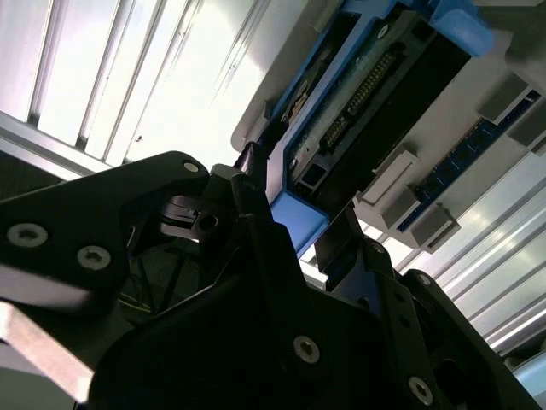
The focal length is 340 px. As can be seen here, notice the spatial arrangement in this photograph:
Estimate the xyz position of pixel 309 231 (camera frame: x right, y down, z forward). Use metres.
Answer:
(0.014, 0.010, 0.125)

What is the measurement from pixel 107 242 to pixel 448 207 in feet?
0.98

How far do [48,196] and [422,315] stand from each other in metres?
0.11

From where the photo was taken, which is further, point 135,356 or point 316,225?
point 316,225

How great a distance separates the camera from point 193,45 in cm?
24.3

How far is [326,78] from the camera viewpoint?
14.3 cm

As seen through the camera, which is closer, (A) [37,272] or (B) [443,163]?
(A) [37,272]

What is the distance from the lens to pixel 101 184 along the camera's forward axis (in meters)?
0.08

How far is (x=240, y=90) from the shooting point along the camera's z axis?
25.8 cm

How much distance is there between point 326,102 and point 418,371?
98 mm

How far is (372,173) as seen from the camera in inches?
4.69

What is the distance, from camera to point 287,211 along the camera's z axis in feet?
0.40

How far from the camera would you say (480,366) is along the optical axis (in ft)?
0.29

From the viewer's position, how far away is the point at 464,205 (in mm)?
299

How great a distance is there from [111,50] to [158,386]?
25.9 cm

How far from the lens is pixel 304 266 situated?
34.8 cm

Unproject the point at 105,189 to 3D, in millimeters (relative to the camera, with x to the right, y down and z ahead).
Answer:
(-39, -3, 79)

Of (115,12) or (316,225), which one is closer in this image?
(316,225)

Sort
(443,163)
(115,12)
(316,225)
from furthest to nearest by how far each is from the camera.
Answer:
(443,163), (115,12), (316,225)

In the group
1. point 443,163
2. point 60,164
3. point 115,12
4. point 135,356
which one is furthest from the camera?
point 60,164

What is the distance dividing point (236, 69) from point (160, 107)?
68mm

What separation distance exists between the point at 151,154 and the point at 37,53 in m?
0.11

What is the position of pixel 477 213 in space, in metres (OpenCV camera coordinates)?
(0.190, 0.010, 0.310)
